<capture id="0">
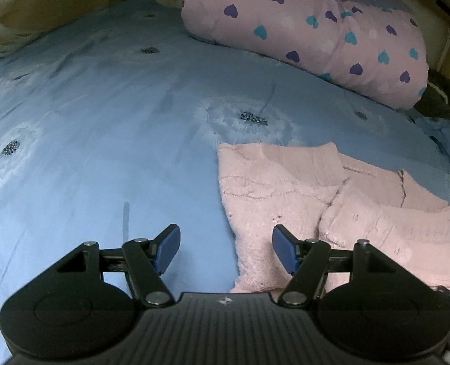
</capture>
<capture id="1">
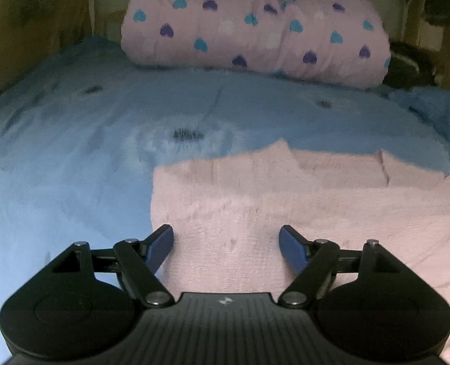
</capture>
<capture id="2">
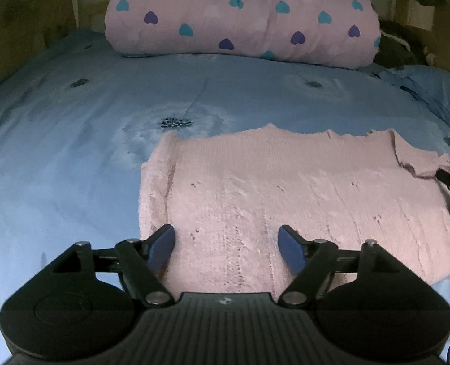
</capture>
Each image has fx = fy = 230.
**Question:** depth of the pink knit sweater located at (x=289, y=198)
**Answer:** 18.4 cm.

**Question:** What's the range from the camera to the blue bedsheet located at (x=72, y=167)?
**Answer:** 24.3 cm.

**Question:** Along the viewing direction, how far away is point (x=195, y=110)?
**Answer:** 34.3 cm.

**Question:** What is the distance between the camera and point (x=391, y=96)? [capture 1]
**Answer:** 63.2 cm.

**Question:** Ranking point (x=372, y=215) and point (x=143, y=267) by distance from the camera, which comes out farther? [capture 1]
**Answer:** Point (x=372, y=215).

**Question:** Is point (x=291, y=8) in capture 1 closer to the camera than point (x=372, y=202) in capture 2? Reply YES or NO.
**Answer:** NO.

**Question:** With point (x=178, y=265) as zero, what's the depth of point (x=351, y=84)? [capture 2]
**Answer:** 36.0 cm.

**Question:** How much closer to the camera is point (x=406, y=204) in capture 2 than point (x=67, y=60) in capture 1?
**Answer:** 60.1 cm.

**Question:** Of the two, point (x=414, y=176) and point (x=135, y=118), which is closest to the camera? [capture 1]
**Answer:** Point (x=414, y=176).

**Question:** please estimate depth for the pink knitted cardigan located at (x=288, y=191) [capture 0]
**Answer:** 21.8 cm.

